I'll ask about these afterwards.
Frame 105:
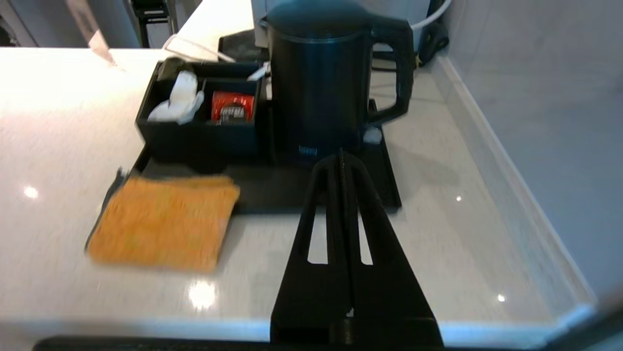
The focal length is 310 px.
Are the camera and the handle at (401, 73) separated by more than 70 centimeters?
No.

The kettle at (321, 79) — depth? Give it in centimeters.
35.6 centimeters.

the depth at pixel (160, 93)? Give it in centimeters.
45.6 centimeters.

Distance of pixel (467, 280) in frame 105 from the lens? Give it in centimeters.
33.5 centimeters.

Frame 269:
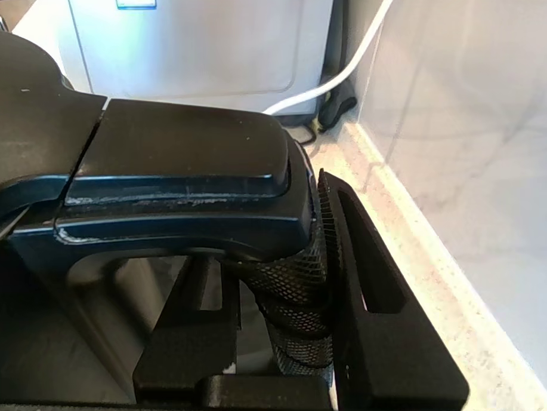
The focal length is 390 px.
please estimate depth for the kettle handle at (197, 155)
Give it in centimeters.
8.7 centimeters.

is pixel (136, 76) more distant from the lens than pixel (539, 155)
Yes.

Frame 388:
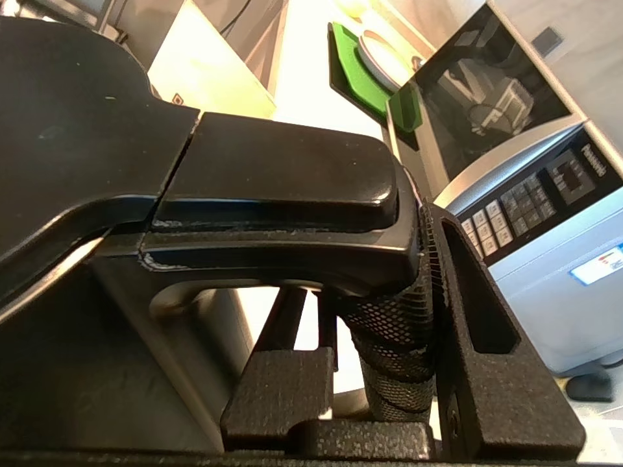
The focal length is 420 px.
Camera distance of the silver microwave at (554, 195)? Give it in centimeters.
41.7 centimeters.

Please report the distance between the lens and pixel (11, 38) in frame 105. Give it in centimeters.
147.7 centimeters.

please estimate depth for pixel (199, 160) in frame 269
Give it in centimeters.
8.5 centimeters.

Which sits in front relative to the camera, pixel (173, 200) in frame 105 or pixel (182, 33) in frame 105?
Pixel (173, 200) in frame 105.

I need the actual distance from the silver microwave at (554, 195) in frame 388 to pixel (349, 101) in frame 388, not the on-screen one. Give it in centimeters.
46.9 centimeters.

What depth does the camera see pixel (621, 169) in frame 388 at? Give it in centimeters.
36.5 centimeters.

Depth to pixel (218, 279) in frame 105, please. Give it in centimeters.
33.3 centimeters.

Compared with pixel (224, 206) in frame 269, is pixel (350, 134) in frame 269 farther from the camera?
Yes.

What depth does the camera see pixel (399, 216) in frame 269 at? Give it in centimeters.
42.4 centimeters.

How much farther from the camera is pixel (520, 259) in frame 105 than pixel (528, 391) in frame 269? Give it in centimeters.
6.6 centimeters.

